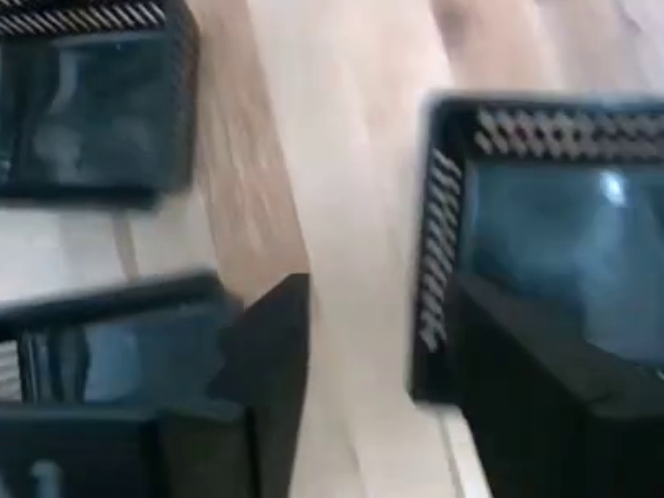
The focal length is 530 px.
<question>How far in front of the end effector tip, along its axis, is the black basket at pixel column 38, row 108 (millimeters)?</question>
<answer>204 millimeters</answer>
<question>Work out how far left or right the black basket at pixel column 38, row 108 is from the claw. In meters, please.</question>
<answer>left 0.175 meters</answer>
